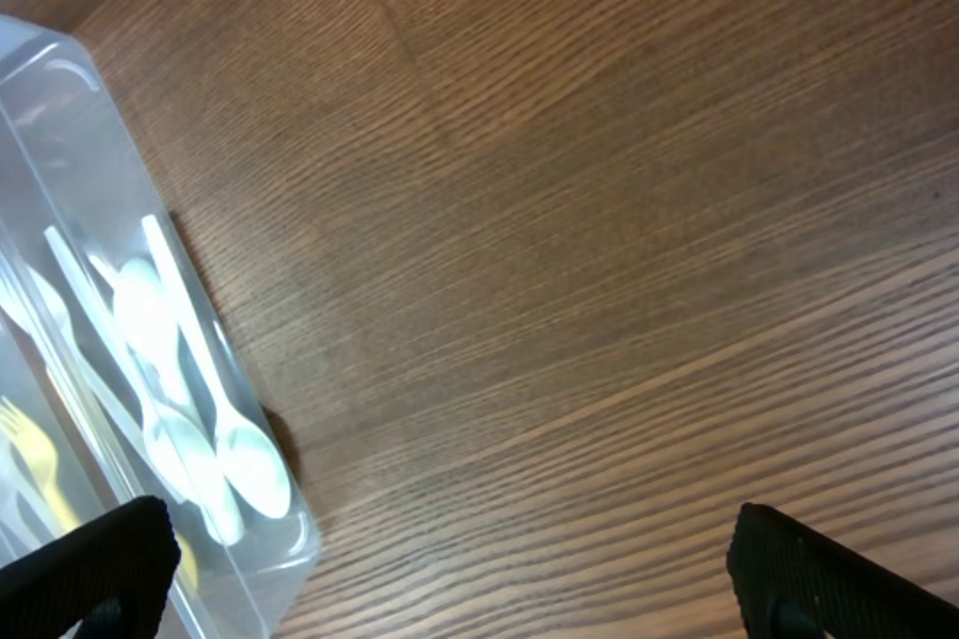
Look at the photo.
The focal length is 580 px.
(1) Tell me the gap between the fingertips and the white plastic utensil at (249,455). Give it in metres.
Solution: 0.234m.
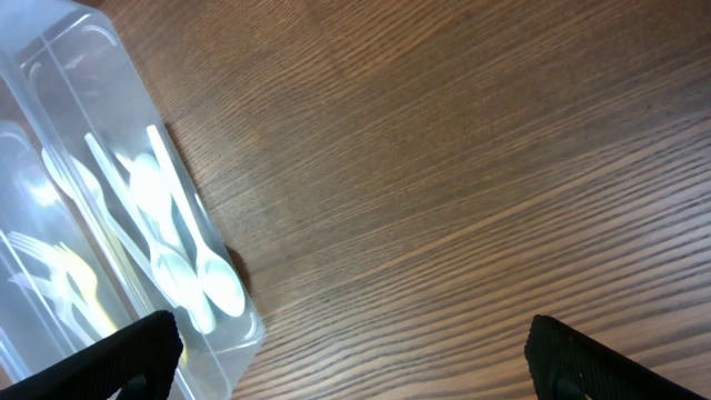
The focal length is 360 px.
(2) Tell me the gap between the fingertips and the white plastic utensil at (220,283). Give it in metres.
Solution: 0.234m.
